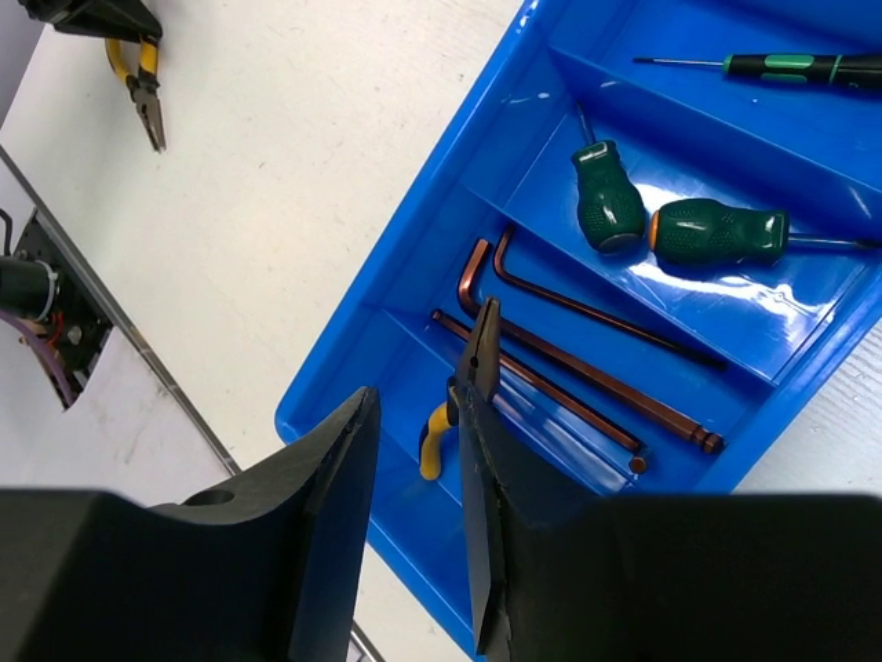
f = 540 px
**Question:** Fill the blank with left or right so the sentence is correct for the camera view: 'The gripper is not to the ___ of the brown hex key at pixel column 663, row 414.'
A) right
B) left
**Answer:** A

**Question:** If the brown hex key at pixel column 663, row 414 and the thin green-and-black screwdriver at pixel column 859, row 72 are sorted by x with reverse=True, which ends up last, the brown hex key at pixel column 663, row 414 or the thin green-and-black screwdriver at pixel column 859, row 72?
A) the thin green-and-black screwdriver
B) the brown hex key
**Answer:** B

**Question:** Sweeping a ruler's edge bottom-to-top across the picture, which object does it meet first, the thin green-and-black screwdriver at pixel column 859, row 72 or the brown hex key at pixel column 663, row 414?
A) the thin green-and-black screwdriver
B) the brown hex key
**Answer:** B

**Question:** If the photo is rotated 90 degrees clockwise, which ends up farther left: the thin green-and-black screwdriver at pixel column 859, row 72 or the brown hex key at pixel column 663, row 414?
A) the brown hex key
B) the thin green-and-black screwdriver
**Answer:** A

